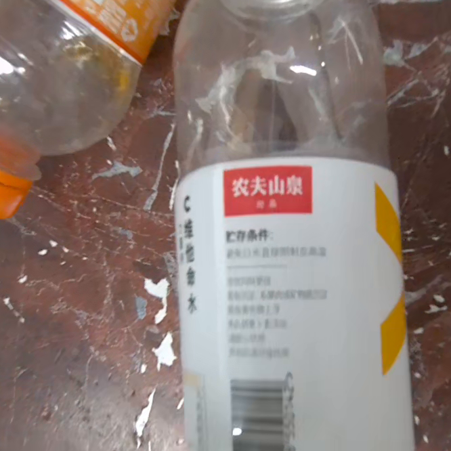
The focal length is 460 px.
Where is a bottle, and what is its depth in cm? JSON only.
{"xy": [296, 380], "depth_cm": 10.7}
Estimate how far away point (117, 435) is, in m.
0.191
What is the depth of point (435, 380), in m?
0.166
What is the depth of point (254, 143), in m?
0.111
